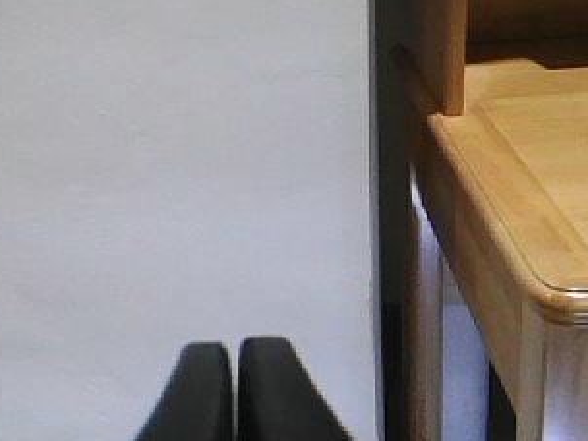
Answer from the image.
- is the spot at pixel <196, 64> behind the spot at pixel <559, 194> depth-wise
- Yes.
- how far away is the spot at pixel <465, 244> from the camera in this shot
In m, please. Round it.
- 0.74 meters.
- the camera and the spot at pixel <28, 93> more than 0.3 meters apart?
- Yes.
- How much distance separates the camera from the spot at pixel <169, 440> in m? Round it.
- 0.09 meters.
- In the actual world, the spot at pixel <45, 275> is how far from the spot at pixel <196, 64> in m? Round it.
- 0.24 meters.
- Judging from the image, how far is the spot at pixel <465, 244> from the spot at pixel <559, 194> in m? Round it.
- 0.09 meters.
- Find the real distance, not the image one, between the spot at pixel <169, 440> and the spot at pixel <28, 93>. In m, please. Round it.
- 0.73 meters.
- what is distance of the spot at pixel <188, 217> to the camera
In m, please. Round it.
- 0.84 meters.
